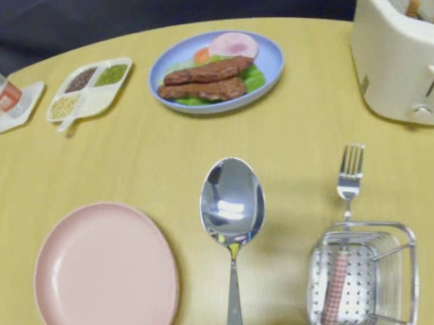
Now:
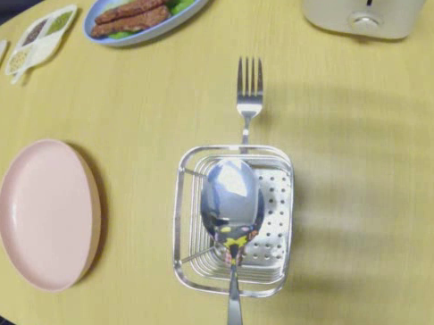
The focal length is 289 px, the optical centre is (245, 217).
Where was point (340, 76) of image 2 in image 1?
[398, 161]
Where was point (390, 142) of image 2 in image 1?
out of view
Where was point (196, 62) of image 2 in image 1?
[273, 141]
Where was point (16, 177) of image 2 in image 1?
[63, 235]
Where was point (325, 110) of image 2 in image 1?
[391, 191]
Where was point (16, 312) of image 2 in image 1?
out of view
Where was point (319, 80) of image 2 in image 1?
[383, 165]
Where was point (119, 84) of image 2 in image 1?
[192, 153]
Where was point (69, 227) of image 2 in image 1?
[134, 298]
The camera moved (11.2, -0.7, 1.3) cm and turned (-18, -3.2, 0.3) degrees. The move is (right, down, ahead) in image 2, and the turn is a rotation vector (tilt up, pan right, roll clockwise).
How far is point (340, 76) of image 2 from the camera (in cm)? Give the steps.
Match in image 1: (398, 161)
Lens distortion: too large to triangulate
Depth ≈ 26.1 cm
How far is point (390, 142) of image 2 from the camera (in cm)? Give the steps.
Match in image 1: out of view, so can't triangulate
Depth ≈ 25.4 cm
